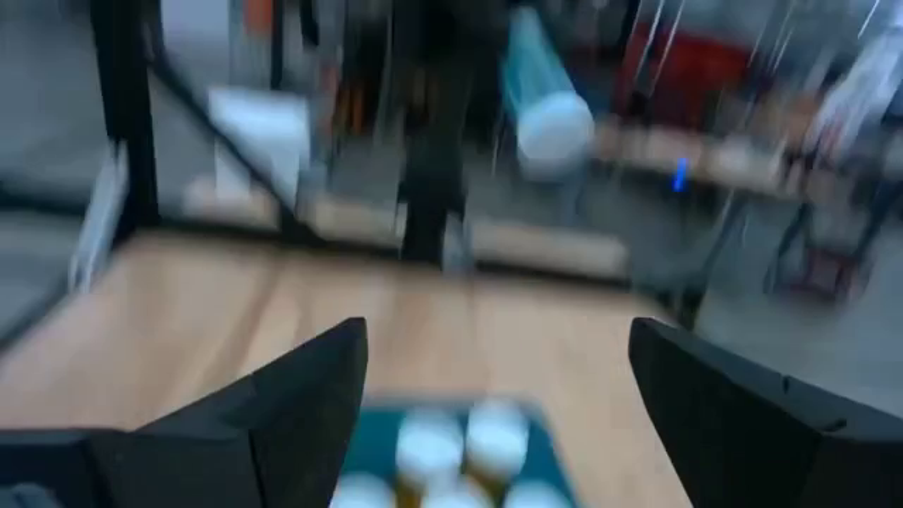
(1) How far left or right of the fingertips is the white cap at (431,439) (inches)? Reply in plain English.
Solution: Relative to the jaws, the side-to-side position of the white cap at (431,439) is 1 inch left.
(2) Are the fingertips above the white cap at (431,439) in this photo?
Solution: Yes.
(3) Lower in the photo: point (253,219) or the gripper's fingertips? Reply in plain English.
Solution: The gripper's fingertips are lower in the photo.
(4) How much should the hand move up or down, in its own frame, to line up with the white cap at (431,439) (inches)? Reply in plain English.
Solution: The up/down move of the end effector in its own frame that lines it up with the white cap at (431,439) is 7 inches down.
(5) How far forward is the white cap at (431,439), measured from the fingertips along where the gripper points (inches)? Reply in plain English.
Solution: For the fingertips to be even with the white cap at (431,439), the arm must advance 6 inches.
